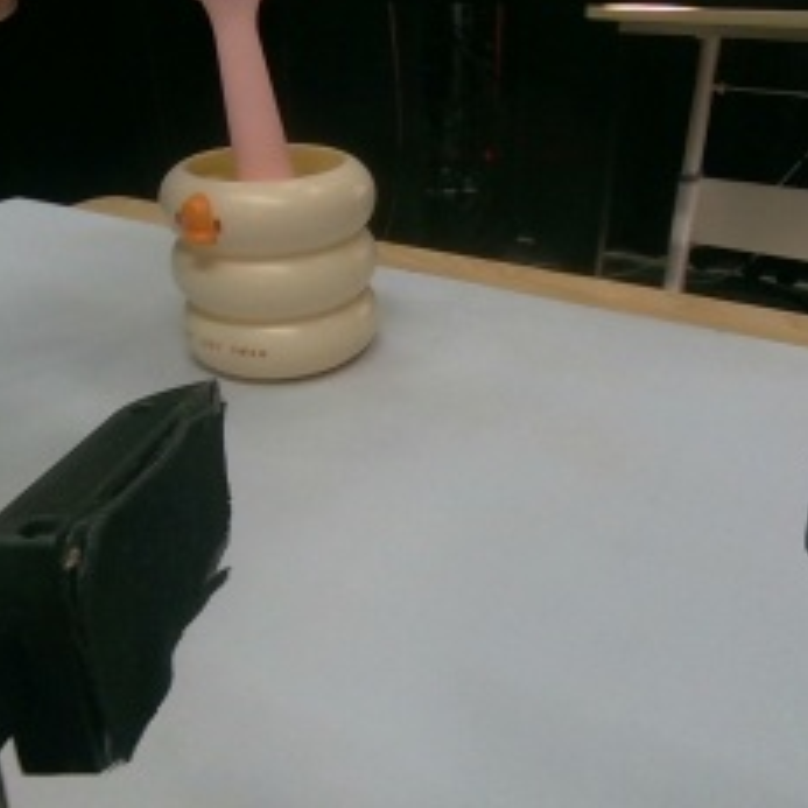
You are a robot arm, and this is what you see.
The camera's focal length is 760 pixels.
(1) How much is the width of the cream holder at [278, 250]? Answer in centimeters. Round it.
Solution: 10 cm, roughly.
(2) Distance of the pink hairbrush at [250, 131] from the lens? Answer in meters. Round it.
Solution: It's 0.35 m away.
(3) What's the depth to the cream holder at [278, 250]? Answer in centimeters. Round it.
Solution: Approximately 34 cm.
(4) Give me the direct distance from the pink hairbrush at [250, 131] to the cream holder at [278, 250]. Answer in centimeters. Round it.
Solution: roughly 6 cm
